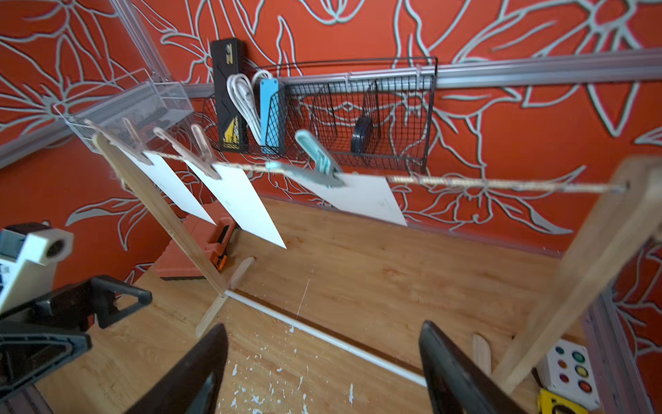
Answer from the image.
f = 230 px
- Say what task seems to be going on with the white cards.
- Hanging cards on a line
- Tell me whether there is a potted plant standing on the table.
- No, there is no potted plant on the table.
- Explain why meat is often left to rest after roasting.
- Resting lets the juices settle back into the meat so it stays moist when cut.
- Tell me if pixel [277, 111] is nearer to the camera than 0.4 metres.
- no
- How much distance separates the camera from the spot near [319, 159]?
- roughly 0.178 metres
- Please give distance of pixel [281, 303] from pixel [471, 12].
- roughly 0.671 metres
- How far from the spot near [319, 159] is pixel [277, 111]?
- roughly 0.414 metres
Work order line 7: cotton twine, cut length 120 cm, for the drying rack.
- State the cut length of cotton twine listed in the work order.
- 120 cm
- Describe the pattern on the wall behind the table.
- Pale floral line drawings on red
